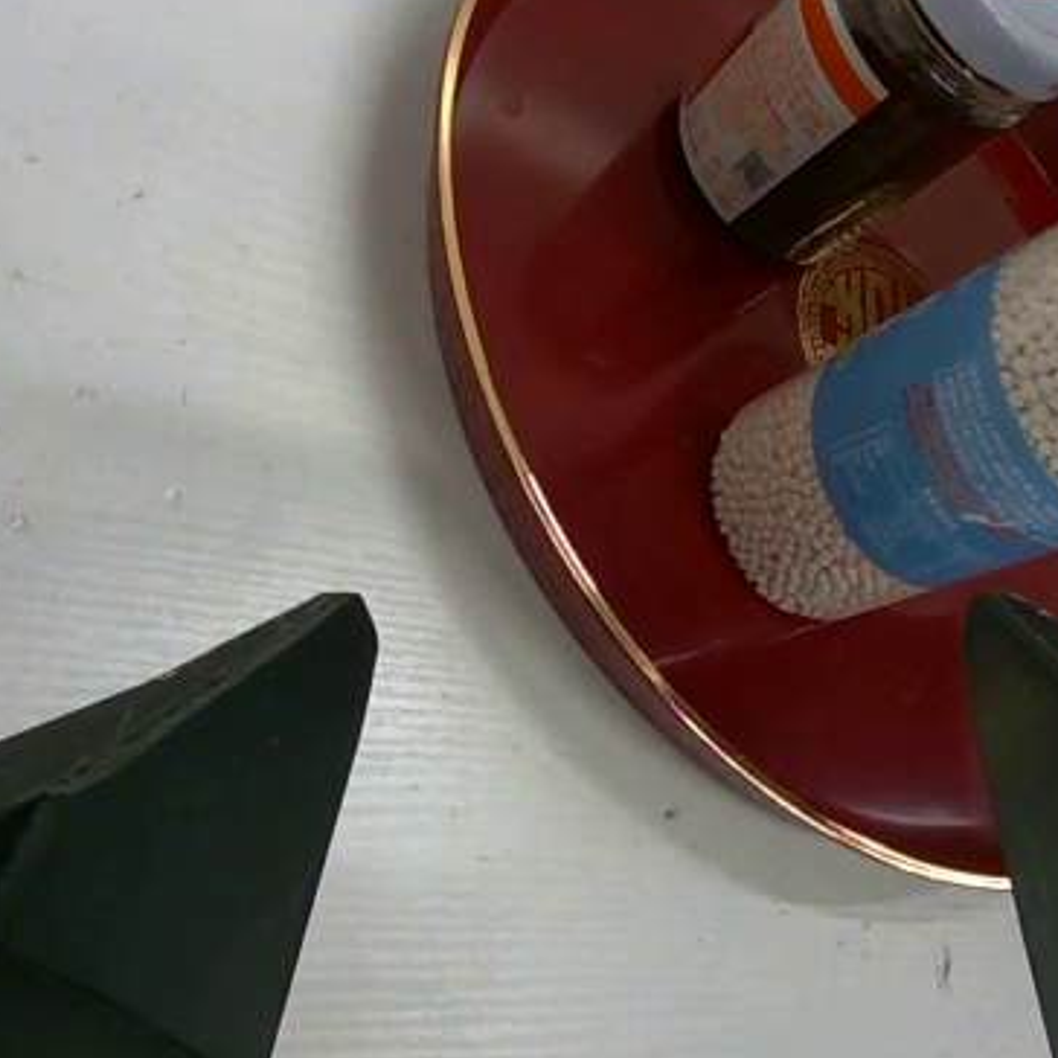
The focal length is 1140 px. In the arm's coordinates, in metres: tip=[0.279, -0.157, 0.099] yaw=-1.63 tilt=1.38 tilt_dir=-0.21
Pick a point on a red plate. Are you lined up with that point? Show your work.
Red plate: at (608, 324)
Going straight down, the gripper lands at: (394, 742)
Gap right in the picture ≈ 0.038 m
Gap up in the picture ≈ 0.104 m
Picture right, in the arm's axes = (cos(yaw), sin(yaw)) = (cos(-1.63), sin(-1.63)) = (-0.059, -0.998)
Picture up, in the arm's axes = (-sin(yaw), cos(yaw)) = (0.998, -0.059)
Move = gap right × picture right + gap up × picture up = 0.038 × (-0.059, -0.998) + 0.104 × (0.998, -0.059) = (0.102, -0.044) m
Goal = tip + move = (0.279, -0.157) + (0.102, -0.044) = (0.381, -0.201) m
Distance to move = √(0.102² + (-0.044)²) = 0.111 m
Lined up (within 0.02 m)? 0.111 ≥ 0.02, so no
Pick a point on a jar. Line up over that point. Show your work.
Jar: at (943, 13)
Going straight down, the gripper lands at: (394, 742)
Gap right in the picture ≈ 0.061 m
Gap up in the picture ≈ 0.142 m
Picture right, in the arm's axes = (cos(yaw), sin(yaw)) = (cos(-1.63), sin(-1.63)) = (-0.059, -0.998)
Picture up, in the arm's axes = (-sin(yaw), cos(yaw)) = (0.998, -0.059)
Move = gap right × picture right + gap up × picture up = 0.061 × (-0.059, -0.998) + 0.142 × (0.998, -0.059) = (0.138, -0.069) m
Goal = tip + move = (0.279, -0.157) + (0.138, -0.069) = (0.417, -0.226) m
Distance to move = √(0.138² + (-0.069)²) = 0.154 m
Lined up before moving (within 0.02 m)? 0.154 ≥ 0.02, so no
